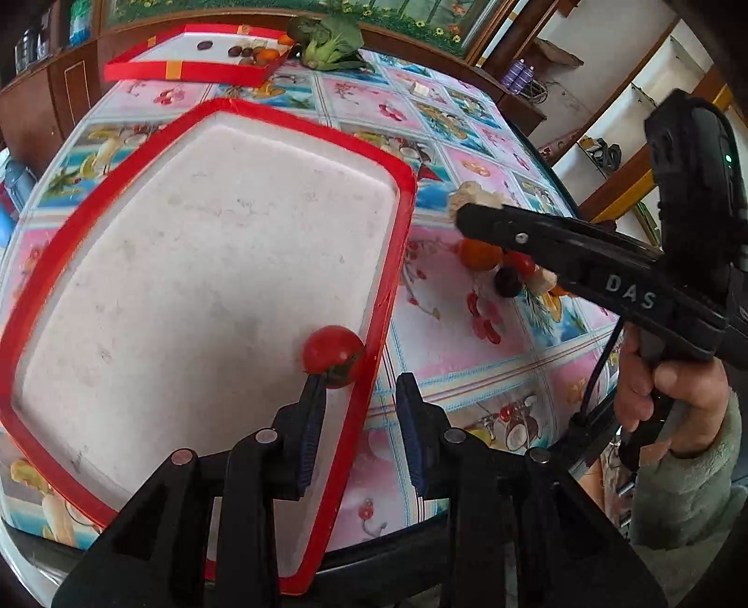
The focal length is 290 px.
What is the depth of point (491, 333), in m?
0.211
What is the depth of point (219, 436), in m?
0.120
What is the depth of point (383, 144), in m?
0.276
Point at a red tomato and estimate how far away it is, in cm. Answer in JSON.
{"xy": [333, 351], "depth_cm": 13.0}
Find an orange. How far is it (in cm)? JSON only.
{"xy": [476, 254], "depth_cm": 21.7}
